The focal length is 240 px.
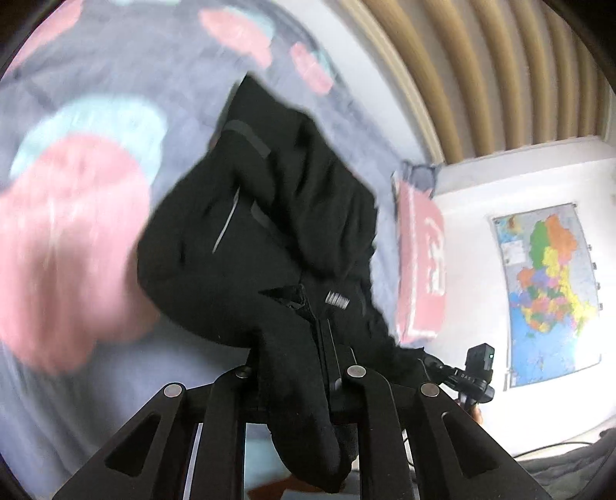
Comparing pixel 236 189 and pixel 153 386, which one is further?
pixel 236 189

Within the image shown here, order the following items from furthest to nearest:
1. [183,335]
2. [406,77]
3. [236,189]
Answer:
[406,77]
[236,189]
[183,335]

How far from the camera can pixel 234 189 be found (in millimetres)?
269

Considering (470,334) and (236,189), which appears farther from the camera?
(470,334)

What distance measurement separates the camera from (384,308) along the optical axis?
639 mm

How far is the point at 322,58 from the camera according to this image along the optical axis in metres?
0.60

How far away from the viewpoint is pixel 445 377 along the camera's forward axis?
13.73 inches

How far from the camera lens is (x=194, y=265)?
0.21 meters

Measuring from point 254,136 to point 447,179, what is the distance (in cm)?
110.8

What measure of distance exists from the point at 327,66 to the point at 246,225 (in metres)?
0.75

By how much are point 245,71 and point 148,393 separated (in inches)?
19.96

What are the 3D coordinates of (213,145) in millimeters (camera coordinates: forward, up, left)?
(264, 149, 119)

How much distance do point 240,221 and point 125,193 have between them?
5.53 inches

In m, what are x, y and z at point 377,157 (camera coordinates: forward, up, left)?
(0.851, 0.412, -0.280)

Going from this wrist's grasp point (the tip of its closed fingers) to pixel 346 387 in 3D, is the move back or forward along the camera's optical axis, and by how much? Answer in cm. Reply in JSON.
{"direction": "back", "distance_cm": 5.6}

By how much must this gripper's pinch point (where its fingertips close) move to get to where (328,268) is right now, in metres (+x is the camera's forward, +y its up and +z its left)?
(0.219, 0.025, -0.032)

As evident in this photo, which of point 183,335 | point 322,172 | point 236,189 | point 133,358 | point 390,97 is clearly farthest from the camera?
point 390,97

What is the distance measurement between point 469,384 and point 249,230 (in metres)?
0.44

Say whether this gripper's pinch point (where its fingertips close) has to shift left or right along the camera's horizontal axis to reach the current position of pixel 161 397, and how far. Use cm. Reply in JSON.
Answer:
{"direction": "left", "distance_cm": 4.7}

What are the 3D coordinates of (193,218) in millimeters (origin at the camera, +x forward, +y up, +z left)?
(217, 44, 113)

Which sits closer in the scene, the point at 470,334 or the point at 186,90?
the point at 186,90

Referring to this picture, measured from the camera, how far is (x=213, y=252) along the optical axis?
235mm

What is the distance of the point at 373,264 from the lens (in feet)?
2.03

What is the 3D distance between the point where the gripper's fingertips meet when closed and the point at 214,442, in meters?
0.09

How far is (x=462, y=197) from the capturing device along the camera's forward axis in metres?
1.01

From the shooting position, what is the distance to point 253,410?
6.5cm

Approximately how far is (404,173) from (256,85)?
3.094 feet
